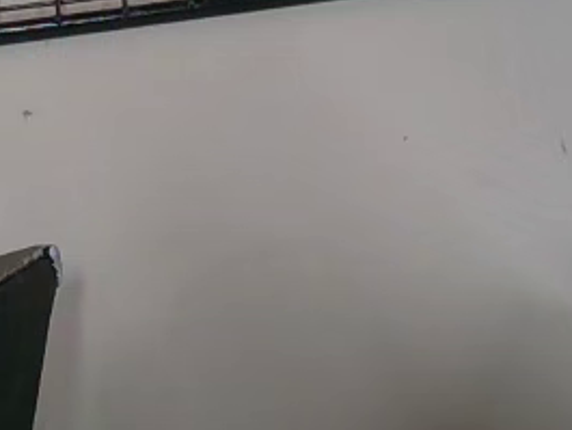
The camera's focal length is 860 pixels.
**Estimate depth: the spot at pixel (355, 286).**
Approx. 117 mm.

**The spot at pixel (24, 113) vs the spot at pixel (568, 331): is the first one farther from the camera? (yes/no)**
Yes.

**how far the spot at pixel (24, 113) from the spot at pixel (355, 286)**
Approx. 67 mm.

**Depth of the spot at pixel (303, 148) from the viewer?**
Approx. 137 mm.

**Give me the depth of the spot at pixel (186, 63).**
Approx. 155 mm.

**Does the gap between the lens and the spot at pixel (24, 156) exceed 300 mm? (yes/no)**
No.

